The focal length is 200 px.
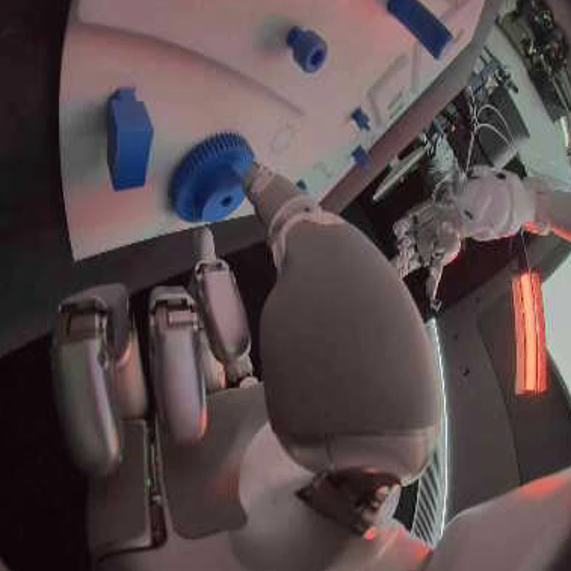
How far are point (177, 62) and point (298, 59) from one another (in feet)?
0.16

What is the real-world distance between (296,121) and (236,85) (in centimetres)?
7.0

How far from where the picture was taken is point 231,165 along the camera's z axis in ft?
0.37

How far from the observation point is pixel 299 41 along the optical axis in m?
0.06

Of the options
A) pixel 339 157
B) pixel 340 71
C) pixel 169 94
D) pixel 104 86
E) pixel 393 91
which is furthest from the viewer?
pixel 339 157

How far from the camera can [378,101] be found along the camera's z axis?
183mm

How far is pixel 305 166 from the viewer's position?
8.59 inches

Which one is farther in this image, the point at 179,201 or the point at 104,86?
the point at 179,201

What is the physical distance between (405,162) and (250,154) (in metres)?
1.69

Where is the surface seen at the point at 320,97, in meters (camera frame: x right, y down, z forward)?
(0.030, -0.110, 0.126)

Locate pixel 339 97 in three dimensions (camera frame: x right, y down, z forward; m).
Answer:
(0.049, -0.123, 0.139)

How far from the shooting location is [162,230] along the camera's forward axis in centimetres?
13.3

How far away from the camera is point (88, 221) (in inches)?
2.99

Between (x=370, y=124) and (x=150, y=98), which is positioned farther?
(x=370, y=124)

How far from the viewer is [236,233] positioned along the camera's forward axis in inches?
10.73

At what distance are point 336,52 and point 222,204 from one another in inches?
4.35

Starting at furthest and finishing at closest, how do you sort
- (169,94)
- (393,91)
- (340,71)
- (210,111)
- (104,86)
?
(393,91) > (340,71) > (210,111) > (169,94) > (104,86)

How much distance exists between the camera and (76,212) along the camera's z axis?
65 millimetres

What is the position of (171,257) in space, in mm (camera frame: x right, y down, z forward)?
(-121, -23, 194)

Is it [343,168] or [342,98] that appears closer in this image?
[342,98]

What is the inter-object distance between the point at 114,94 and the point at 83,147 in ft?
0.07

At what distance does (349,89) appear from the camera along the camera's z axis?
0.451 ft

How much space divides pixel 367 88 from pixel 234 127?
0.15m
